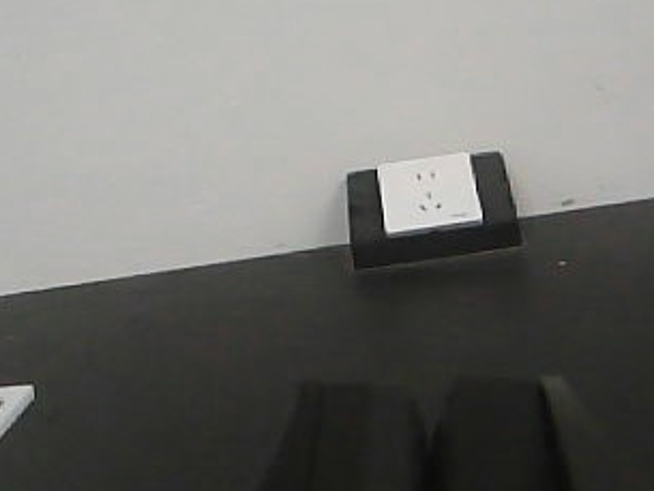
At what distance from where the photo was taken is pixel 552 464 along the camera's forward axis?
10.0cm

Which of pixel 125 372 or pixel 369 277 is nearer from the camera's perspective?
pixel 125 372

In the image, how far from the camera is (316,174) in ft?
3.235

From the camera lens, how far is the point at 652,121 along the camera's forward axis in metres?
0.959

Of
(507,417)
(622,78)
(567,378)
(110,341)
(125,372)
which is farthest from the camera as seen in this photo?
(622,78)

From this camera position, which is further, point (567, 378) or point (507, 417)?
point (567, 378)

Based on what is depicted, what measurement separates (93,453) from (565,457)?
58.5 cm

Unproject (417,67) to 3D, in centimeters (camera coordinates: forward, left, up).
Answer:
(95.3, -8.2, 16.2)

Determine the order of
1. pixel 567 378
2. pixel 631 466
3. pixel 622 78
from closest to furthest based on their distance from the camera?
pixel 631 466 < pixel 567 378 < pixel 622 78

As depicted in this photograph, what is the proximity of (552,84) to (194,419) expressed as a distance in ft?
1.559

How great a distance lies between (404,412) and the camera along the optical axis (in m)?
0.108

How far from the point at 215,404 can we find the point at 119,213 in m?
0.363

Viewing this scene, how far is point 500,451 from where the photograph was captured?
102 millimetres

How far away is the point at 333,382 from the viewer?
683 millimetres

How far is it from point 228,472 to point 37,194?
1.595 feet

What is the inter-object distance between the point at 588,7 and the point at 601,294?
1.023 feet

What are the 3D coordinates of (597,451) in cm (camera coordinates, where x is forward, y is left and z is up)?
(10.0, -2.6, -2.0)

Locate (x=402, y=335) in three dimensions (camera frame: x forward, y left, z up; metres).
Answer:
(0.741, -0.053, -0.063)

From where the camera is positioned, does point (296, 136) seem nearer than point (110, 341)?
No

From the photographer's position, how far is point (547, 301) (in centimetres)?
75.9

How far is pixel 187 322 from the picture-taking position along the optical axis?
84.7cm

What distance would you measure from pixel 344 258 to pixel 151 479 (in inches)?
14.57

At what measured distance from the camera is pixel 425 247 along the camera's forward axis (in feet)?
2.949
